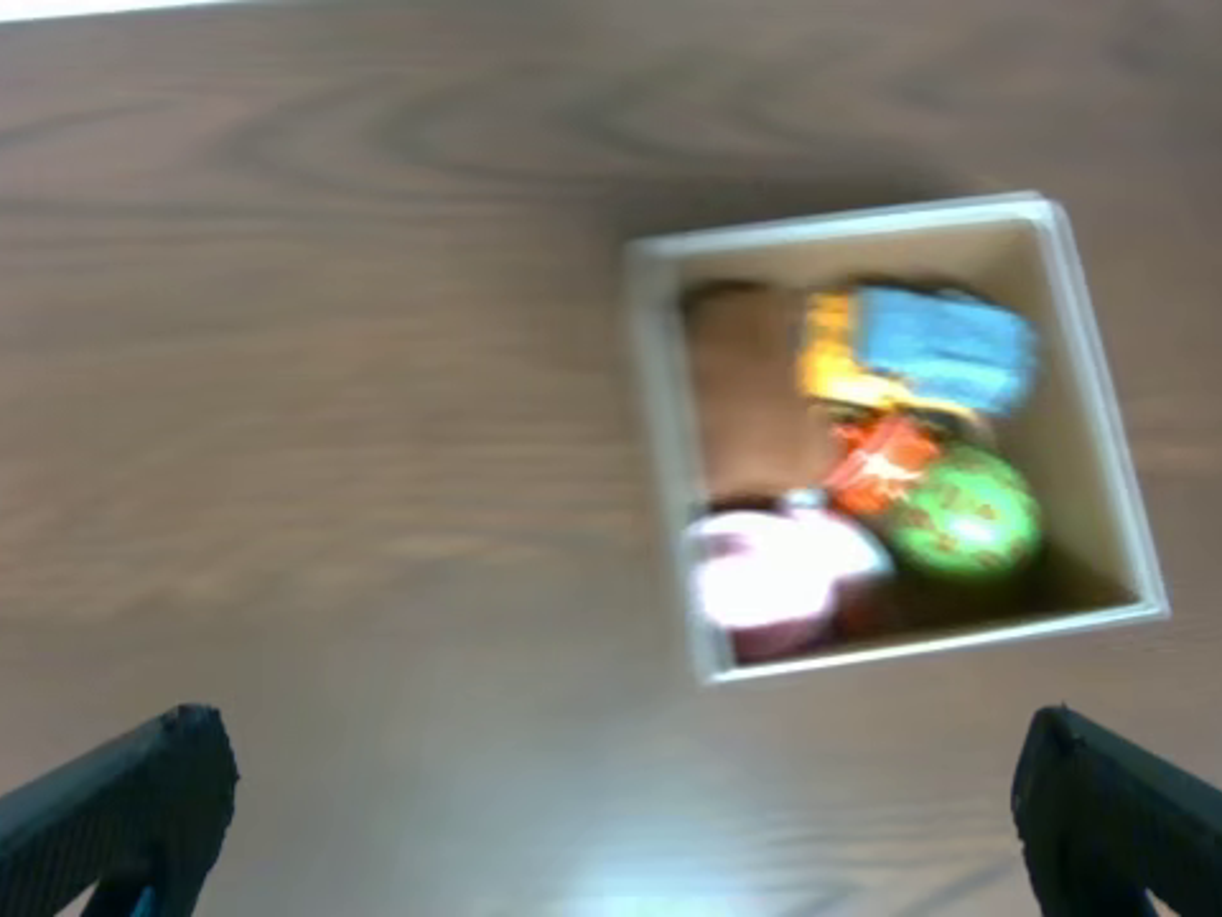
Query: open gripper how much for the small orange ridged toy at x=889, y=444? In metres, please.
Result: 0.055 metres
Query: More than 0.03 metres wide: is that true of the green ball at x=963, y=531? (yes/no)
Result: Yes
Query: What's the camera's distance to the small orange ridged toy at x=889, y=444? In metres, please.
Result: 0.396 metres
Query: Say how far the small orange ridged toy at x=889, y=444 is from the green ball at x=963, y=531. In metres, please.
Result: 0.052 metres
